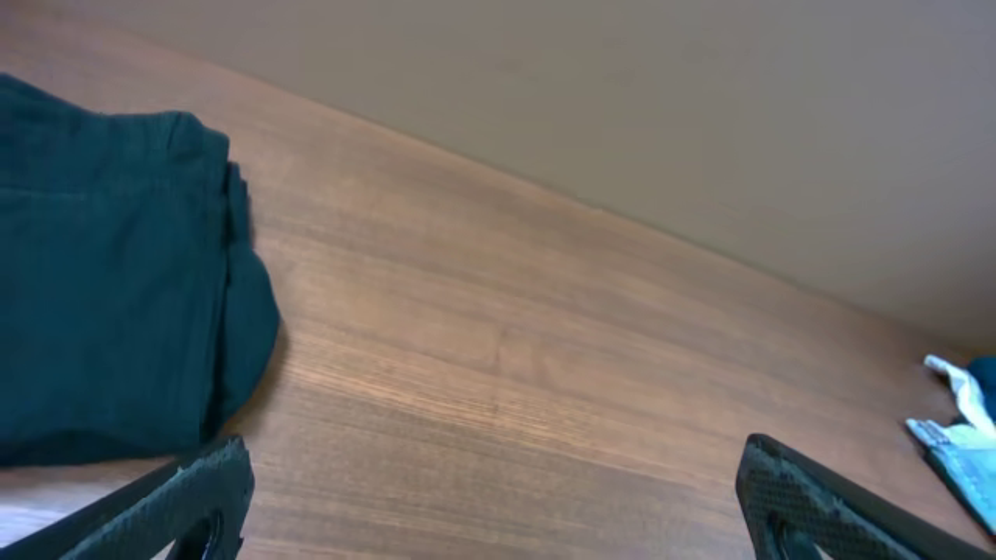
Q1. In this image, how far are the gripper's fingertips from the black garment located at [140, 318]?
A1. 22.6 centimetres

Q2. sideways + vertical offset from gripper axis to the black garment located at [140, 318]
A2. left: 17.3 centimetres, down: 5.0 centimetres

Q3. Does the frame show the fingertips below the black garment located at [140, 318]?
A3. yes

